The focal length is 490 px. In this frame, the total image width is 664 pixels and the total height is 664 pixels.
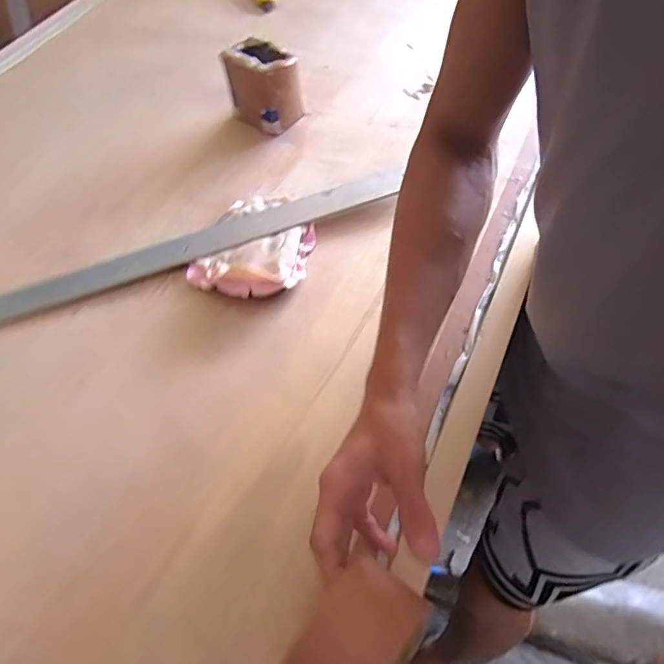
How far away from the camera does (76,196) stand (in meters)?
0.632

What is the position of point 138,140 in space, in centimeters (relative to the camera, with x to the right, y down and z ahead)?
(-27.5, -27.3, 70.1)

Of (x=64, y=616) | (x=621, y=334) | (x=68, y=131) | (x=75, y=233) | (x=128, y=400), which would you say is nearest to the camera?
(x=621, y=334)

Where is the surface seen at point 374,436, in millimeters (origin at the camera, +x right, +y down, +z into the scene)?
(29, 71, 334)

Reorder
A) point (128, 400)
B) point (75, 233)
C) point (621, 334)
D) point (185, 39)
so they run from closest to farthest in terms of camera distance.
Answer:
point (621, 334), point (128, 400), point (75, 233), point (185, 39)

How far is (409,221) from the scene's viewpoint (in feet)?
1.326

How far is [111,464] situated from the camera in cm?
43.5

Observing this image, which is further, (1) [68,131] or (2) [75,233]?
(1) [68,131]

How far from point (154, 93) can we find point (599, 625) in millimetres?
1301

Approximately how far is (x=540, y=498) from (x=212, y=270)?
430 millimetres

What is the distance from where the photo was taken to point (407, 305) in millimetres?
372

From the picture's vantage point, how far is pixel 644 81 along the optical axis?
8.30 inches

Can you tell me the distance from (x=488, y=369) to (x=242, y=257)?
0.281m

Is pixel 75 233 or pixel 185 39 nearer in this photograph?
pixel 75 233

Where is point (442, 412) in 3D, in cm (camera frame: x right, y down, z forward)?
(9.9, 7.2, 44.2)

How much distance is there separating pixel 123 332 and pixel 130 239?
0.130m

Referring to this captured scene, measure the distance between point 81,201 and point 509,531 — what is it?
65.7 cm

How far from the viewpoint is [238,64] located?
636 millimetres

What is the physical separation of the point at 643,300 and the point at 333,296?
0.298 meters

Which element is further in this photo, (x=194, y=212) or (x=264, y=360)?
(x=194, y=212)

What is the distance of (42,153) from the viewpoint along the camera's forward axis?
2.260ft

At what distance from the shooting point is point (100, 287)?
54.5 centimetres

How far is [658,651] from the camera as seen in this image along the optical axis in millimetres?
975
